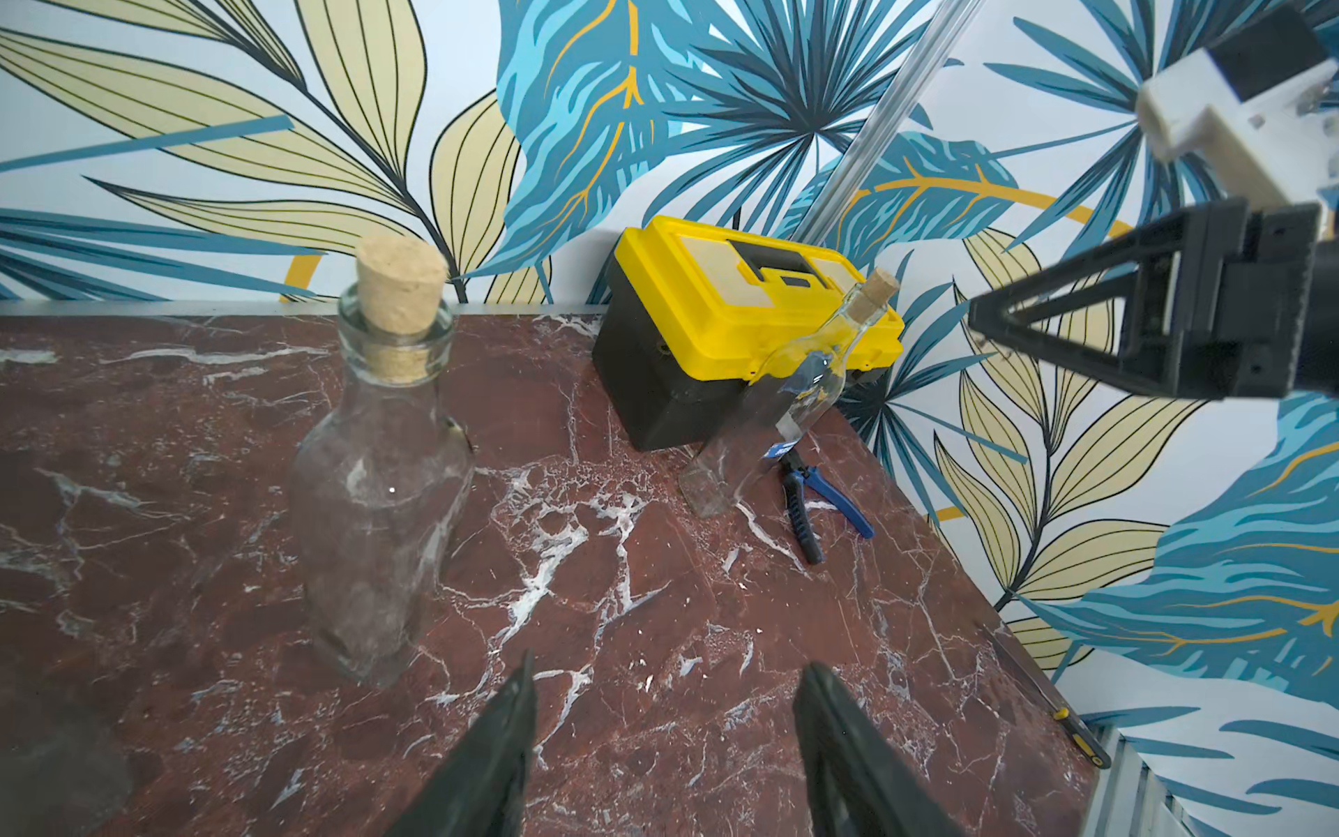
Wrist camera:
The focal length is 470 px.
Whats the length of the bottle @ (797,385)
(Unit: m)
0.273 meters or so.
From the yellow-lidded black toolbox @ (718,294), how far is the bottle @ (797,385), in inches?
About 4.1 inches.
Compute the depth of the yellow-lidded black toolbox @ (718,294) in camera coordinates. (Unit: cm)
Approximately 41.7 centimeters.
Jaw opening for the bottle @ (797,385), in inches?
Something like 2.5 inches.
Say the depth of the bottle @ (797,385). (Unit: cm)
That's 38.6 centimeters.
